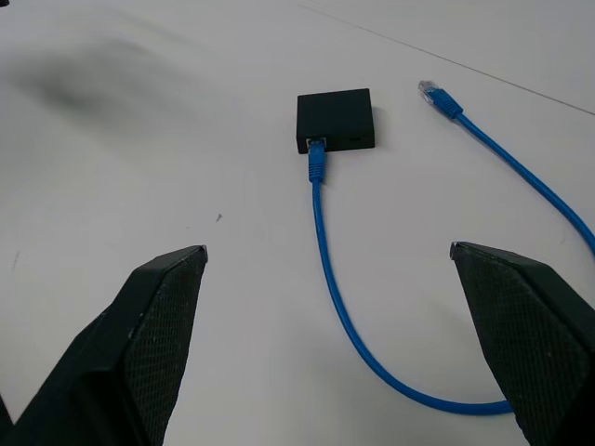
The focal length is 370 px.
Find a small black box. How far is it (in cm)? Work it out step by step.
Position in the image: (337, 116)
Edges: (297, 125), (372, 117)
Apparent span = √((372 − 297)² + (125 − 117)²) = 75 px
Physical span ≈ 5.1 cm
Distance = focal length × physical span / apparent span = 370 × 5.1 / 75 = 25.2 cm
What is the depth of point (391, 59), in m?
0.30
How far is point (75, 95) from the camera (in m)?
0.36
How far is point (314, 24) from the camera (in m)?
0.35
